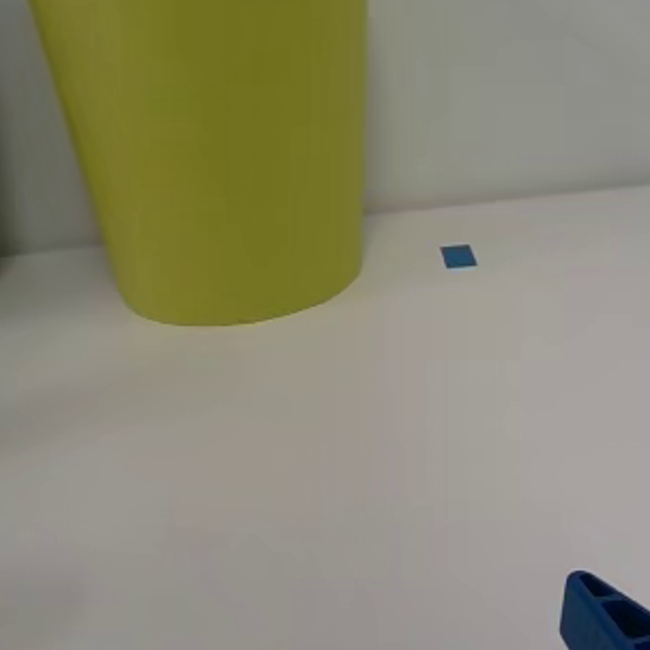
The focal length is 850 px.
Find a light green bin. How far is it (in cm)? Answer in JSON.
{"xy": [211, 76], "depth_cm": 41.7}
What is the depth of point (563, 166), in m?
0.62
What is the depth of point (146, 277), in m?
0.49
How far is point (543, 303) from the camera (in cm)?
46.1
